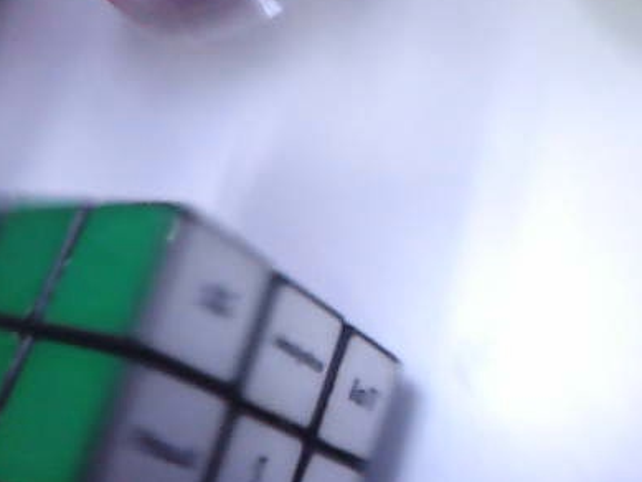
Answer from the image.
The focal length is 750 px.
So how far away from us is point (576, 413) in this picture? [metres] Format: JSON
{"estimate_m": 0.122}
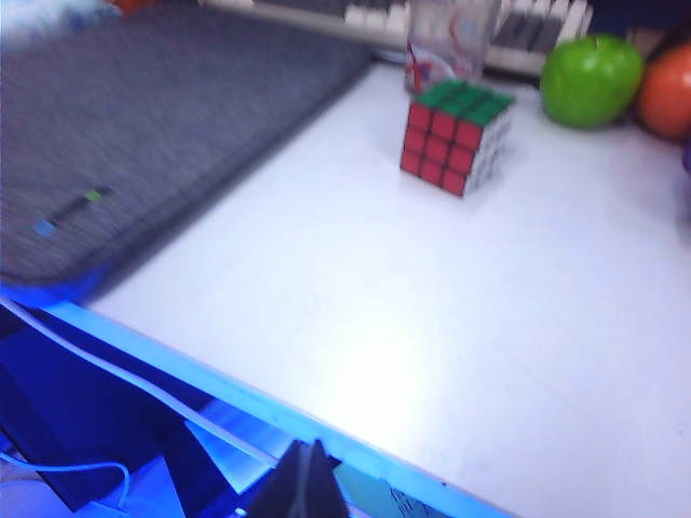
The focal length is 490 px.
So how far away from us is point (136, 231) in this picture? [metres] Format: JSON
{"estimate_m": 0.275}
